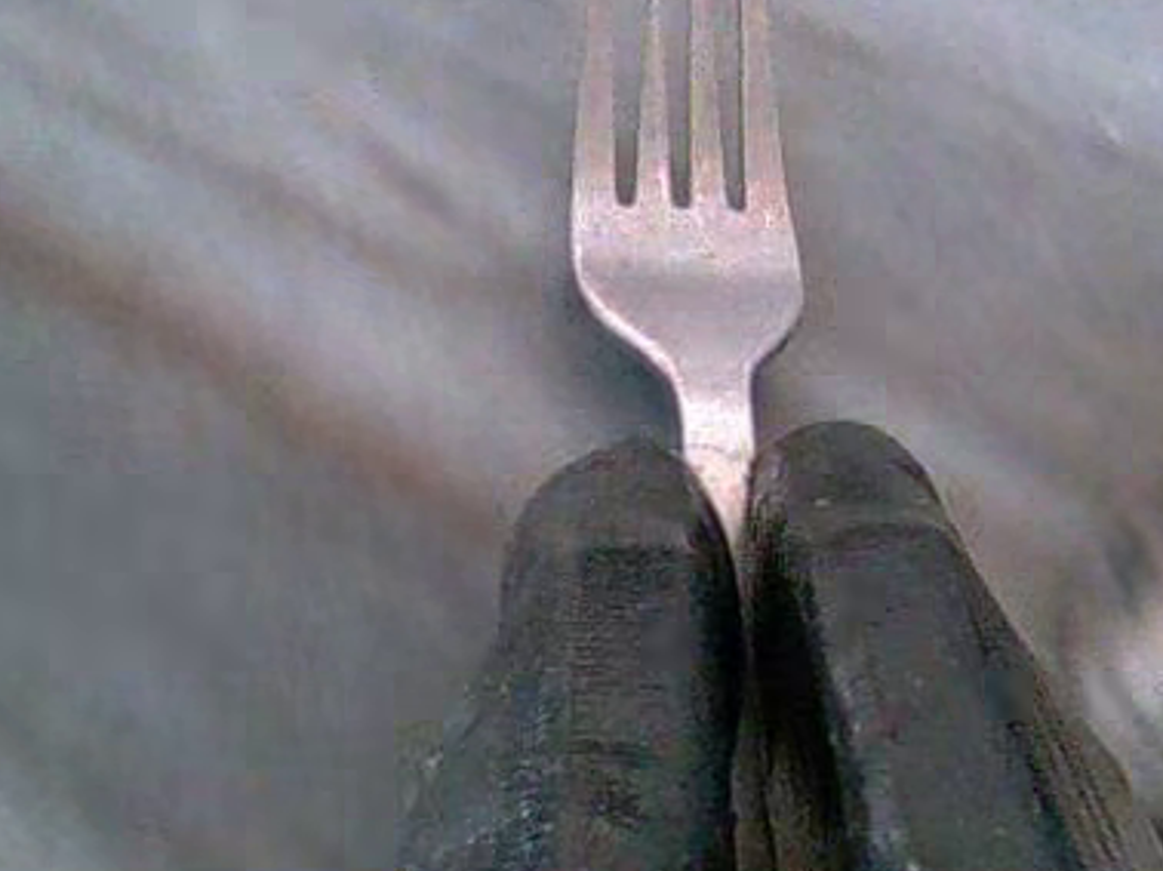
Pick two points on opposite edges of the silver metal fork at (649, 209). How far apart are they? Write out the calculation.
True size ≈ 2.3 cm
Opposite edges: (574, 219), (785, 193)
Size in the image = √((785 - 574)² + (219 - 193)²) = 213 px
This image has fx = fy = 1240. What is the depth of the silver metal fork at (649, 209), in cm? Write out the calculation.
Depth = focal length × true size / size in the image = 1240 × 2.3 / 213 = 13.4 cm
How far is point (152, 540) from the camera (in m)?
0.110
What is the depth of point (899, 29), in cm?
16.6
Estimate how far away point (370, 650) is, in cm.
10.7
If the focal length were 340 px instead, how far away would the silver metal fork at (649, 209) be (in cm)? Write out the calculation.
Depth = focal length × true size / size in the image = 340 × 2.3 / 213 = 3.7 cm
